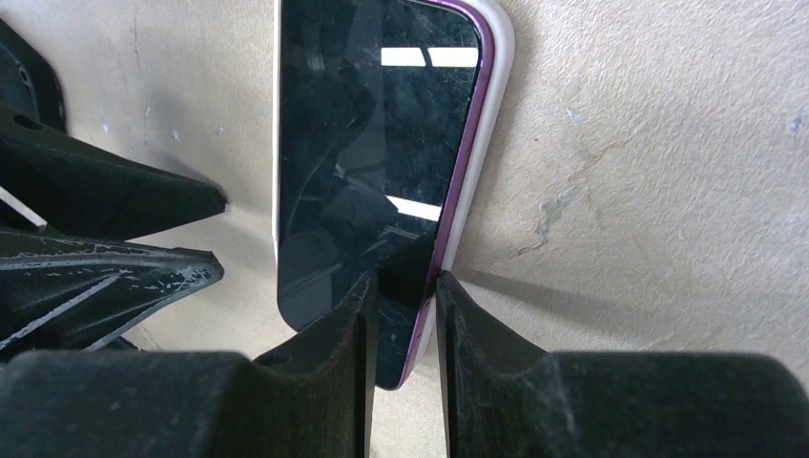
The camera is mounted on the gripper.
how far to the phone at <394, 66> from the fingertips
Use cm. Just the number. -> 7.1
